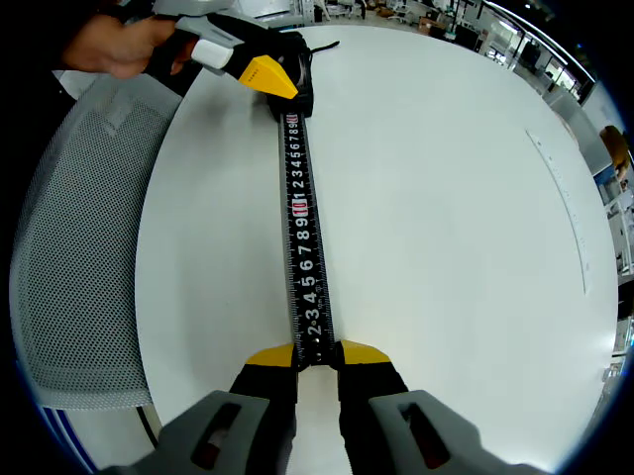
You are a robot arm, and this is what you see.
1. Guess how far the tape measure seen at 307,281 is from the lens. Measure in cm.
approx. 12.4 centimeters
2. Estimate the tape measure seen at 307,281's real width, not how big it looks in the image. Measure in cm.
approx. 2.3 centimeters
